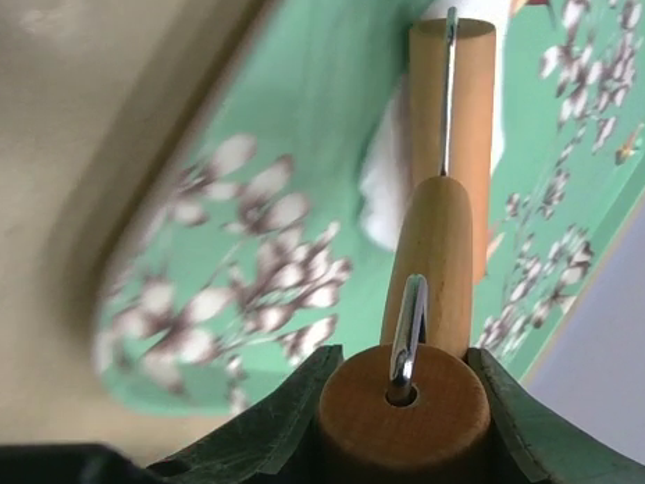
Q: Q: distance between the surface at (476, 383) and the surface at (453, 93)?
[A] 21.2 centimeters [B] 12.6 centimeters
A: B
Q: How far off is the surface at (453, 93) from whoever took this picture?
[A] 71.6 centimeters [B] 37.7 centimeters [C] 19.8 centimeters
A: C
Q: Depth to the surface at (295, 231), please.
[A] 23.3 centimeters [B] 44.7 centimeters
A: A
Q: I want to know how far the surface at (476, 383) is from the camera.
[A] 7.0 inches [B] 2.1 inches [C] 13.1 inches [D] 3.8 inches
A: D
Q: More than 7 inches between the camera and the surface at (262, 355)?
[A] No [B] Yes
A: B
